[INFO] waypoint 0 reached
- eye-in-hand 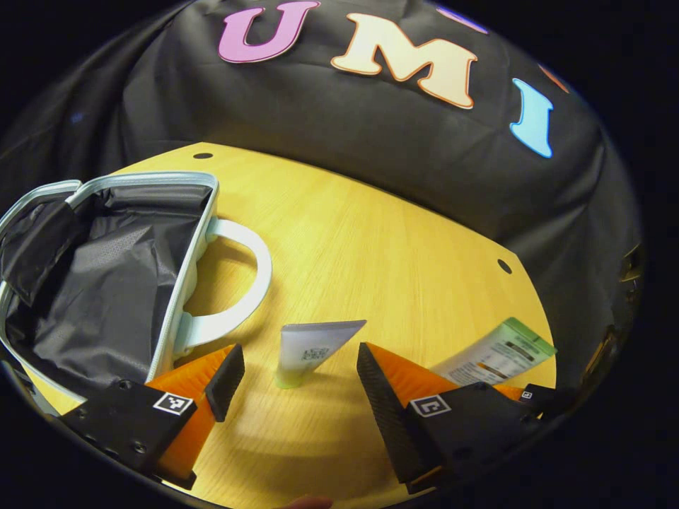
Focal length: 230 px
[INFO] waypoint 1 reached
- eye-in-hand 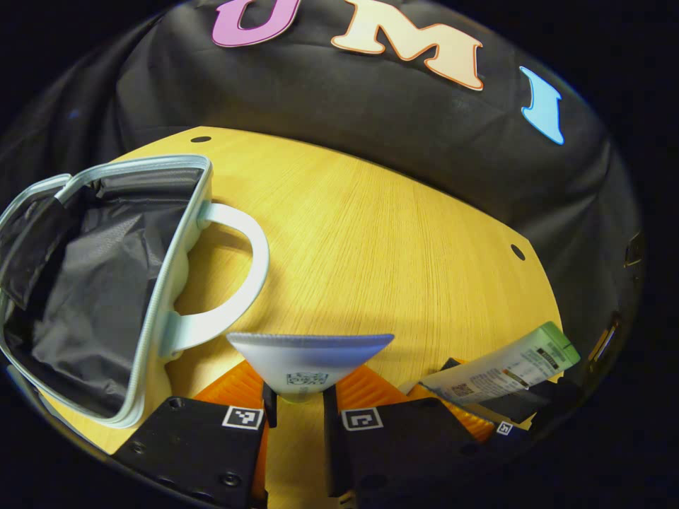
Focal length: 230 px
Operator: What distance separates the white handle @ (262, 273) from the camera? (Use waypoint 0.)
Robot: 18.1 cm
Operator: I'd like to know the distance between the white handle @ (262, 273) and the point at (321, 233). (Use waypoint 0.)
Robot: 17.8 cm
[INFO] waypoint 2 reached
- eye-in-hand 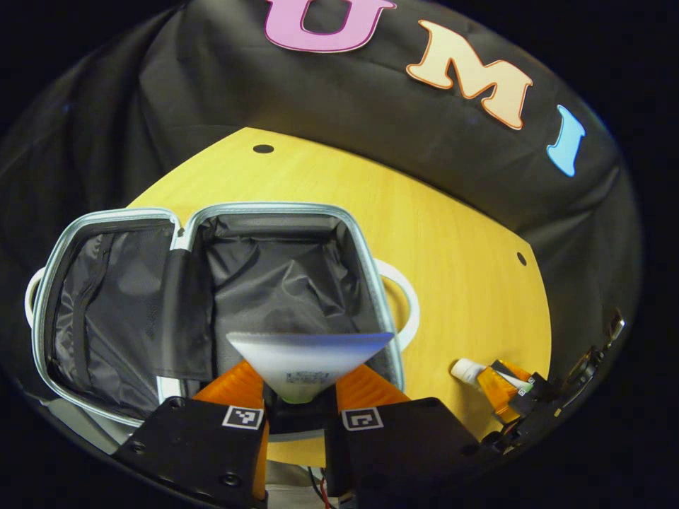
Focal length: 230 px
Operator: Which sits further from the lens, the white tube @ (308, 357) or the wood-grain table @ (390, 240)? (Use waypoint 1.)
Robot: the wood-grain table
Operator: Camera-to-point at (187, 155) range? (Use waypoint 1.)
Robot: 20.4 cm
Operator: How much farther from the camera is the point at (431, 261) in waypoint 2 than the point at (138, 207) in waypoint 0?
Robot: 20.5 cm
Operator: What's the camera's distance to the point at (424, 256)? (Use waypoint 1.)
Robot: 31.5 cm
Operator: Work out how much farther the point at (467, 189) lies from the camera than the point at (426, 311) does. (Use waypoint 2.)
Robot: 22.6 cm
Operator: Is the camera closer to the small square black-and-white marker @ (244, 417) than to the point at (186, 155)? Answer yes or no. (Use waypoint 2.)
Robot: yes
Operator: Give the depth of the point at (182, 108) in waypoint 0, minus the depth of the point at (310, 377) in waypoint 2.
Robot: 36.4 cm
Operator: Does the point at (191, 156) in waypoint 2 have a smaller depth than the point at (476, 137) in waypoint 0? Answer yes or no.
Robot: no
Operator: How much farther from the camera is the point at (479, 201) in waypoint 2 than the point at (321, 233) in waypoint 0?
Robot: 25.1 cm
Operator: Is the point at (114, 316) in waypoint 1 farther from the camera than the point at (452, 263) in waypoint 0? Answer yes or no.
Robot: no
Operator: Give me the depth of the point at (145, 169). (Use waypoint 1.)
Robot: 19.1 cm
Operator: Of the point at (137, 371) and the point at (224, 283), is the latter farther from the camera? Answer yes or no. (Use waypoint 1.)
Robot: yes
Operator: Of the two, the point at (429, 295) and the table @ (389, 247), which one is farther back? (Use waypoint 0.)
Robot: the table @ (389, 247)
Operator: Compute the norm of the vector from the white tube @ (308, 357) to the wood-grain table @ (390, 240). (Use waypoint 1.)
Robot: 27.1 cm
